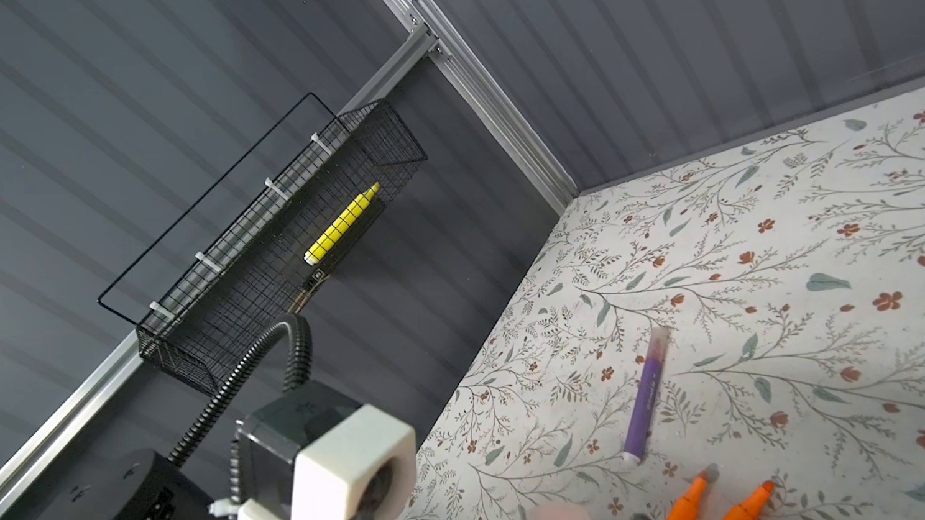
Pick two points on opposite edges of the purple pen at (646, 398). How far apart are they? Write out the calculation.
Real span ≈ 13.4 cm
Edge pixels: (631, 461), (664, 327)
Apparent span = √((664 - 631)² + (461 - 327)²) = 138 px
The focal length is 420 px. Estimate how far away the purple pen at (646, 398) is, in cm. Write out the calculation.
Depth = focal length × real span / apparent span = 420 × 13.4 / 138 = 40.8 cm
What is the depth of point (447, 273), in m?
0.726
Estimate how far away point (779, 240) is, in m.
0.398
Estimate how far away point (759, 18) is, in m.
0.451
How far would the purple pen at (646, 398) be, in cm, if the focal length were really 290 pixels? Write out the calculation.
Depth = focal length × real span / apparent span = 290 × 13.4 / 138 = 28.2 cm
